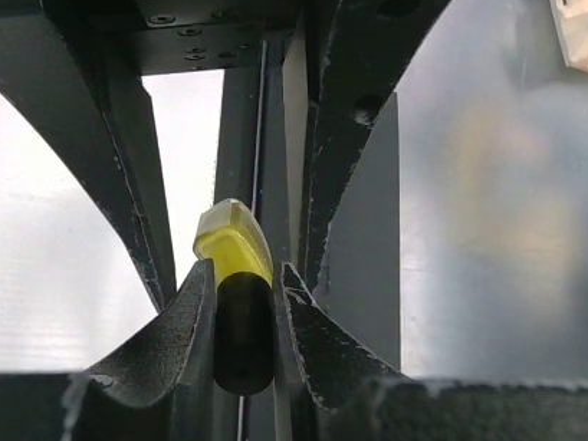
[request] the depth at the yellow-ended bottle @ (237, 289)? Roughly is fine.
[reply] approx. 14 centimeters
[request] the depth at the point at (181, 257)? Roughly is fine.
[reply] approx. 42 centimeters
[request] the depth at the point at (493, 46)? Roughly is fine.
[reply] approx. 61 centimeters
